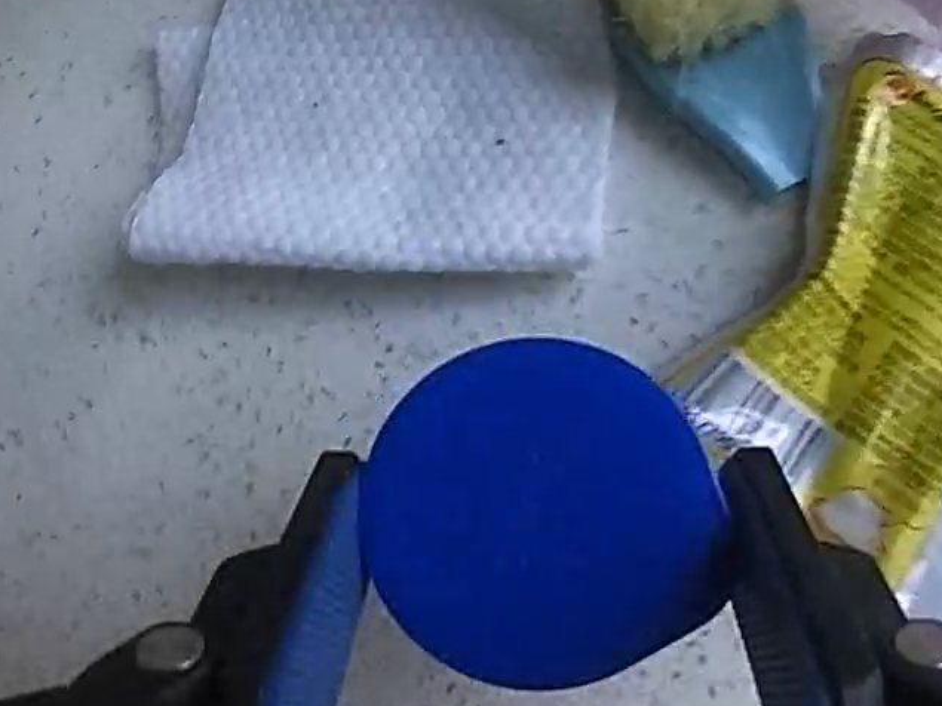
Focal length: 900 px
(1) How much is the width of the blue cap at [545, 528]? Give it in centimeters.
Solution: approximately 4.1 cm
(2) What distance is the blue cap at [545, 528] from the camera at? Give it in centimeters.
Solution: approximately 9.9 cm
